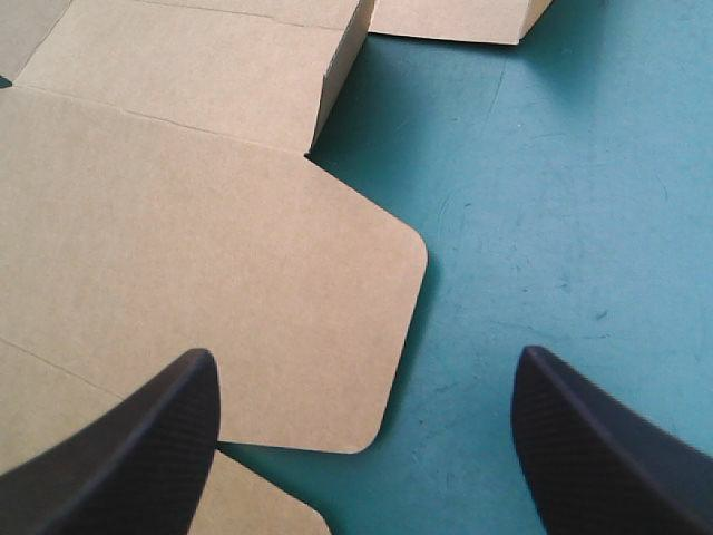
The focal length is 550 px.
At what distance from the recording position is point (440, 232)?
1.061 ft

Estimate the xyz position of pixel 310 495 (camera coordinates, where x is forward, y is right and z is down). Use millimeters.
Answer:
(305, -25, 140)

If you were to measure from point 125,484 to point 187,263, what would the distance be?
0.979ft

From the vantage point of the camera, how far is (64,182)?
1.365 feet

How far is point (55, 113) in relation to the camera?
436 millimetres

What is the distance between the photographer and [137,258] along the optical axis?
379mm

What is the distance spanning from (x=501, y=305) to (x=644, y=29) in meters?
0.179

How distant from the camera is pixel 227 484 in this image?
1.039ft

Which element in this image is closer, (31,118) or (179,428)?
(179,428)

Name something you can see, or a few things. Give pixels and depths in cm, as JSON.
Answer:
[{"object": "lid panel", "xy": [335, 280], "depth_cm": 33.0}]

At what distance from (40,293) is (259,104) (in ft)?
0.671

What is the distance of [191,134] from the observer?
1.304ft

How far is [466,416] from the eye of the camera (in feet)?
0.958

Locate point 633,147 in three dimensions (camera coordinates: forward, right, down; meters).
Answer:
(0.302, 0.151, -0.051)

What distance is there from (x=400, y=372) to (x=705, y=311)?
15.5 cm

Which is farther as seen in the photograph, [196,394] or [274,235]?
[274,235]

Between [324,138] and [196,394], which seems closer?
[196,394]

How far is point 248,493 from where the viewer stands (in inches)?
12.25
